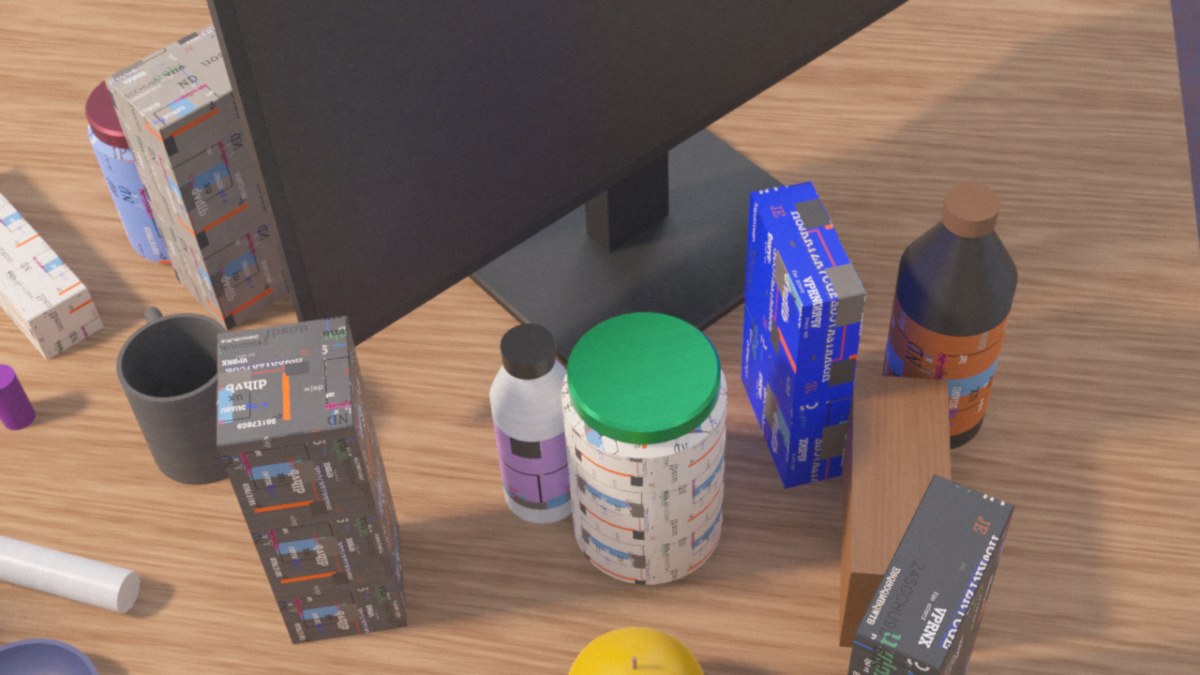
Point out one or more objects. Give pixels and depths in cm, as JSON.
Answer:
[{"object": "mug", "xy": [171, 372], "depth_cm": 97.9}, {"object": "bottle", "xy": [532, 426], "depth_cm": 86.6}]

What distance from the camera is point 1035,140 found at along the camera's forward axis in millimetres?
1142

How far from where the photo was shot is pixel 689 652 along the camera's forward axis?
821 mm

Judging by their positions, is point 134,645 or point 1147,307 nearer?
point 134,645

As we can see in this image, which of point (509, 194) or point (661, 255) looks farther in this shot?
point (661, 255)

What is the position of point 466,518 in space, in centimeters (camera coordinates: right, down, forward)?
(-8.2, 11.1, 94.5)

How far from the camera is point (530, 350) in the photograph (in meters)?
0.85

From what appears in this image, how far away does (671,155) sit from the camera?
1132mm

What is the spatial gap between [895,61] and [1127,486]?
1.360ft

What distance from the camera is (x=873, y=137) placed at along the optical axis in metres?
1.15

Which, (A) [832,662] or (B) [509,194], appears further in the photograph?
(B) [509,194]

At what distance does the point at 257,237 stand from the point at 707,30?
0.32 meters

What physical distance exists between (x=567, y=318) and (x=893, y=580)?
0.40 metres

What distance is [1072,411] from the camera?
0.98 meters

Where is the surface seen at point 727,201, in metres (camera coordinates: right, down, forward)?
(0.091, -0.097, 1.099)

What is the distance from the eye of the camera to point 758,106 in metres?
1.18

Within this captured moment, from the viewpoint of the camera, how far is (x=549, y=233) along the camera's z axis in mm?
1085

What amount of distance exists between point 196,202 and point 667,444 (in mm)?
356
